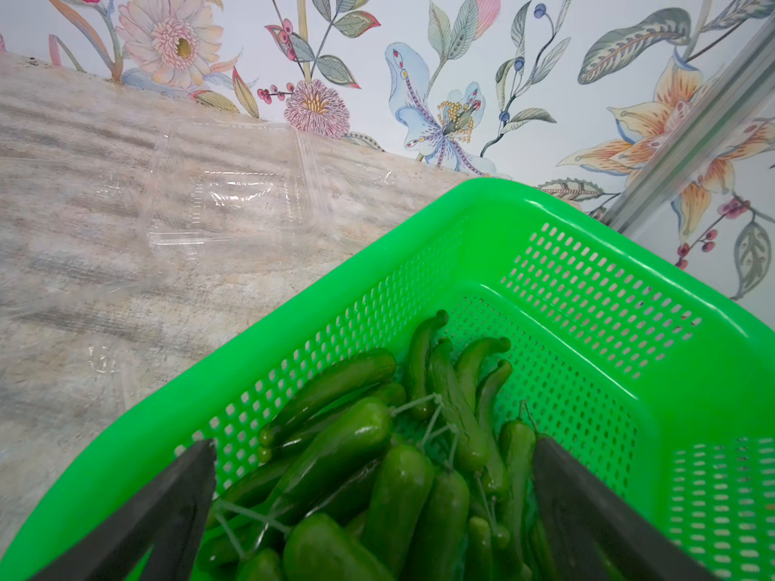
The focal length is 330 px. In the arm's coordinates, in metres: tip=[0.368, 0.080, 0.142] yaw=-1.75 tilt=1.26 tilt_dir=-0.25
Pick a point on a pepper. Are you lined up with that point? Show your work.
Pepper: pixel (405, 479)
Spot straight below the gripper: (344, 518)
Gap right in the picture ≈ 0.020 m
Gap up in the picture ≈ 0.009 m
Picture right, in the arm's axes = (cos(yaw), sin(yaw)) = (cos(-1.75), sin(-1.75)) = (-0.178, -0.984)
Picture up, in the arm's axes = (-sin(yaw), cos(yaw)) = (0.984, -0.178)
Move = gap right × picture right + gap up × picture up = 0.020 × (-0.178, -0.984) + 0.009 × (0.984, -0.178) = (0.005, -0.021) m
Goal = tip + move = (0.368, 0.080) + (0.005, -0.021) = (0.373, 0.059) m
Distance to move = √(0.005² + (-0.021)²) = 0.022 m
Lined up (within 0.02 m)? 0.022 ≥ 0.02, so no
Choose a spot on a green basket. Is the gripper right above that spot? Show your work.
Green basket: pixel (670, 390)
Spot straight below the gripper: (344, 518)
Gap right in the picture ≈ 0.268 m
Gap up in the picture ≈ 0.098 m
Picture right, in the arm's axes = (cos(yaw), sin(yaw)) = (cos(-1.75), sin(-1.75)) = (-0.178, -0.984)
Picture up, in the arm's axes = (-sin(yaw), cos(yaw)) = (0.984, -0.178)
Move = gap right × picture right + gap up × picture up = 0.268 × (-0.178, -0.984) + 0.098 × (0.984, -0.178) = (0.049, -0.281) m
Goal = tip + move = (0.368, 0.080) + (0.049, -0.281) = (0.417, -0.201) m
Distance to move = √(0.049² + (-0.281)²) = 0.285 m
Lined up (within 0.02 m)? 0.285 ≥ 0.02, so no
